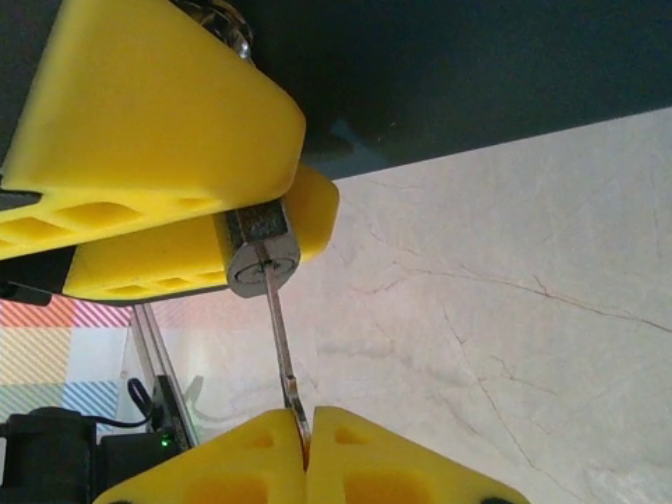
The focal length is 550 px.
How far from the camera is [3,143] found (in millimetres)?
66

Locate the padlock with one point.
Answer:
(261, 253)

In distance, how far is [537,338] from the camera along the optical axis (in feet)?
0.560

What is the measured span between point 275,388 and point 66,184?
0.274 metres

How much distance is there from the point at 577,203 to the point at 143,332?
602mm

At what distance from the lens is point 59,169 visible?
0.066 m

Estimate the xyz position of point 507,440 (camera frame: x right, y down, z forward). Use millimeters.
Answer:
(53, 59, 177)

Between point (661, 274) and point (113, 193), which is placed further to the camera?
point (661, 274)

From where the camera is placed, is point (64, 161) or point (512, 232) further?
point (512, 232)

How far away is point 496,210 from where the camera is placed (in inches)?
7.38

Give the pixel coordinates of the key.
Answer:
(280, 344)

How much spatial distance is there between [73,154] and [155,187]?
0.011 m

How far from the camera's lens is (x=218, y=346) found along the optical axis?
420 mm

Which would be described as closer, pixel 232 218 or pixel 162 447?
pixel 232 218

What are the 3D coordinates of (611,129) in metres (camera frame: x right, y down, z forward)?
(0.075, -0.034, 0.153)

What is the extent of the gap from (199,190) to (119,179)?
0.43 inches

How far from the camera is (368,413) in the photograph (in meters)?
0.244

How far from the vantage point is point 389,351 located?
23.4cm

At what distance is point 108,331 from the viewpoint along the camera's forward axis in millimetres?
744
